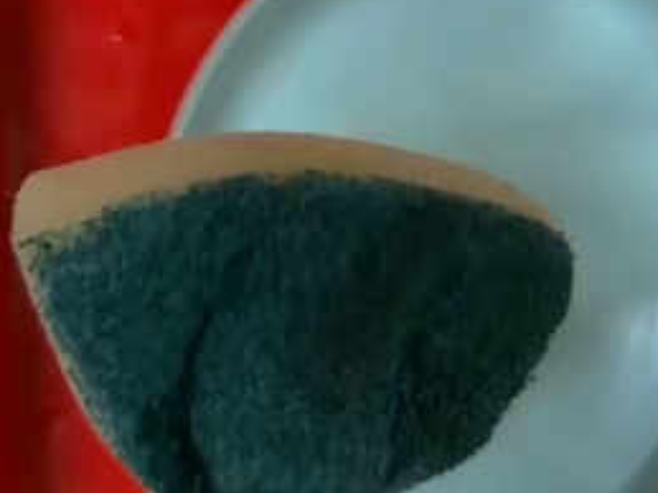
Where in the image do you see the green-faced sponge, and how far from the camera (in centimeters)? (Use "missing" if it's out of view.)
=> (293, 324), 7.7 cm
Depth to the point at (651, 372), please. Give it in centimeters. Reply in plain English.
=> Depth: 24.2 cm.
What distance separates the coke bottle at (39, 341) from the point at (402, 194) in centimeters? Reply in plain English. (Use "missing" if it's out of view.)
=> missing
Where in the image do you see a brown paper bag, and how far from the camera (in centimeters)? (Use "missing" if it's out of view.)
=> missing
